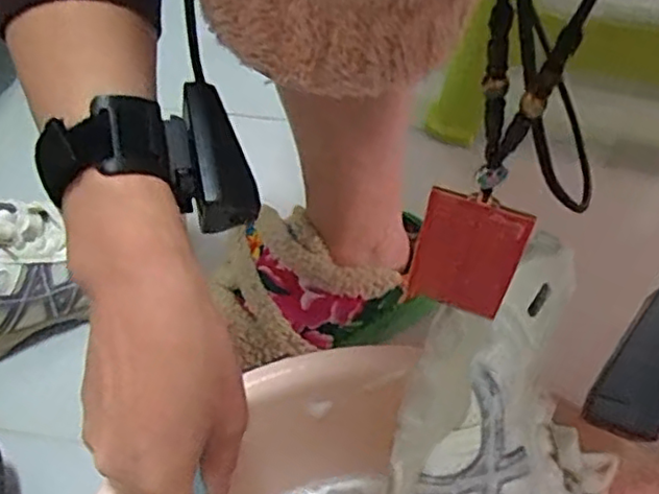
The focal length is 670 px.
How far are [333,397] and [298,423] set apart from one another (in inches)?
1.19

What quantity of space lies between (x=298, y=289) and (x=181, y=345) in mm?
171

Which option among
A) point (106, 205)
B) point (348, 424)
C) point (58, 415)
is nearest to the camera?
point (106, 205)

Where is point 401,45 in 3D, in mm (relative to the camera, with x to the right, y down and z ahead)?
(31, -87, 306)

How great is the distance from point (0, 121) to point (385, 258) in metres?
0.475

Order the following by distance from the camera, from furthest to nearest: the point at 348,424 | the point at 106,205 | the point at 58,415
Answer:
1. the point at 58,415
2. the point at 348,424
3. the point at 106,205

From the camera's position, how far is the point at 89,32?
0.305m

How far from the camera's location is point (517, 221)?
9.38 inches

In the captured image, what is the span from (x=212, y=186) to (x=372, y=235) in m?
0.180

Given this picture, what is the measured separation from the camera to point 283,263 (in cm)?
45.8

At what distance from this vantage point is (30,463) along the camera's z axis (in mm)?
508

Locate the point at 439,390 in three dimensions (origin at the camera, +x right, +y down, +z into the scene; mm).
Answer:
(50, 65, 300)

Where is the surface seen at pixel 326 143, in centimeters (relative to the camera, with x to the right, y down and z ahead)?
(-0.2, -6.0, 40.6)

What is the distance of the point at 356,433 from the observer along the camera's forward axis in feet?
1.366

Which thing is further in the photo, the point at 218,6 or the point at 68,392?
the point at 68,392

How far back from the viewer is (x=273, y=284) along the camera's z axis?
1.504ft

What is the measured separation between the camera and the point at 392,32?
29.9cm

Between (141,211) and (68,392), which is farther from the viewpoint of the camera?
(68,392)

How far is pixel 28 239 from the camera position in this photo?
1.687 feet

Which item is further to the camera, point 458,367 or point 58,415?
point 58,415

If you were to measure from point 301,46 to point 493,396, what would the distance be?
6.83 inches

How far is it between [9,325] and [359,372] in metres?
0.290

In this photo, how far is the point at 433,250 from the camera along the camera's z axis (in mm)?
253
